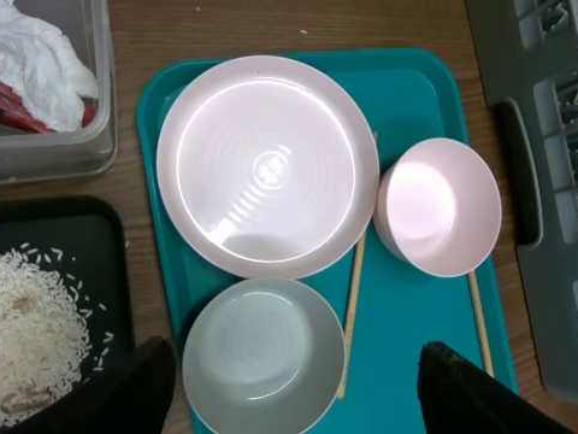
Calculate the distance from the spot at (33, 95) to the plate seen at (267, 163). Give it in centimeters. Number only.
17.3
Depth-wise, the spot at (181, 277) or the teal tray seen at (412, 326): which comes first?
spot at (181, 277)
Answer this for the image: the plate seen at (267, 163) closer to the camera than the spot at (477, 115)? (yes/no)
yes
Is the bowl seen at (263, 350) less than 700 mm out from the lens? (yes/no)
yes
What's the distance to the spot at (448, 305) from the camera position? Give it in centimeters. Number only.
37.9
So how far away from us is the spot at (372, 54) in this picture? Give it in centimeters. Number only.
36.1
